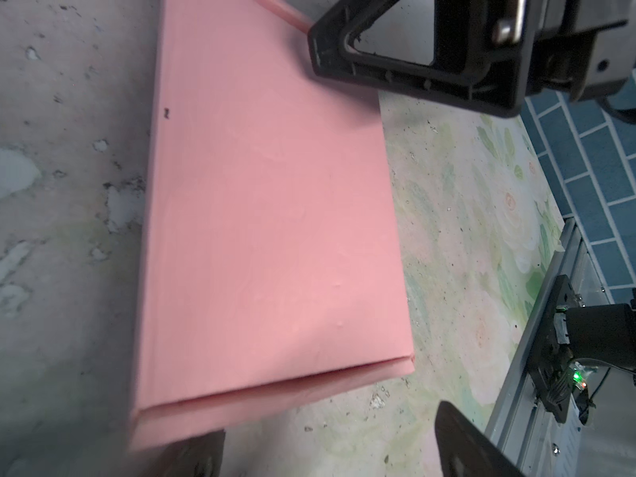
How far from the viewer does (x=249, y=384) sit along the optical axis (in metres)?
0.076

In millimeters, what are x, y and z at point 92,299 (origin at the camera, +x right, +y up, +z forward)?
(-79, -20, 96)

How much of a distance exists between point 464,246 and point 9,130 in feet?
0.959

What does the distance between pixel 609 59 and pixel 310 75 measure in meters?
0.106

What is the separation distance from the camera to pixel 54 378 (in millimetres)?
85

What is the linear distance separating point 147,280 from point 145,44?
0.389 ft

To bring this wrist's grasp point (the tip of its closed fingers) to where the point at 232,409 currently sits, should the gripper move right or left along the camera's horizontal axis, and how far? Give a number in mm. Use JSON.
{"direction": "left", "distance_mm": 26}

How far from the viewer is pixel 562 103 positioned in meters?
0.486

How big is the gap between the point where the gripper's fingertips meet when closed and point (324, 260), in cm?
5.2

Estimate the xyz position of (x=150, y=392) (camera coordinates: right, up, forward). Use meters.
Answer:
(-0.040, -0.035, 0.063)

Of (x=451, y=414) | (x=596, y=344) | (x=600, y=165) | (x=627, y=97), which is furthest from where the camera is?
(x=600, y=165)

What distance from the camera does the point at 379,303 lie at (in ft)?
0.376

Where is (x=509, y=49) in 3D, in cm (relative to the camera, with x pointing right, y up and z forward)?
(6.2, 5.7, 9.0)

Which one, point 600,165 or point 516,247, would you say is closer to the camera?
point 516,247

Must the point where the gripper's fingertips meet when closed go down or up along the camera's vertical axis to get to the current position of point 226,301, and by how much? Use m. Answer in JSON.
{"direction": "up", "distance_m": 0.040}

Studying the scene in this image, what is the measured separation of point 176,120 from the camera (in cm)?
8.9

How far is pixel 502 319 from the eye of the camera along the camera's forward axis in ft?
0.846

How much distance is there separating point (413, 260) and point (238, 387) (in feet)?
0.532

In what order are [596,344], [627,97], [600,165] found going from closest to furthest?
[596,344]
[627,97]
[600,165]

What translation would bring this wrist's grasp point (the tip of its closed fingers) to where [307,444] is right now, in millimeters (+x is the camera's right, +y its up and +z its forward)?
(-7, -33, 30)

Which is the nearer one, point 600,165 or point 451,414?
point 451,414

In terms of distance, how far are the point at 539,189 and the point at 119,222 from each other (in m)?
0.565

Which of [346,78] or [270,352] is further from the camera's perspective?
[346,78]

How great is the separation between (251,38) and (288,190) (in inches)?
2.41

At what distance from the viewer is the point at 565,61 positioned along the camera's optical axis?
0.319ft

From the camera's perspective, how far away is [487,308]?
0.247 m

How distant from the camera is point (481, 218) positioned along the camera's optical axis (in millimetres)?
289
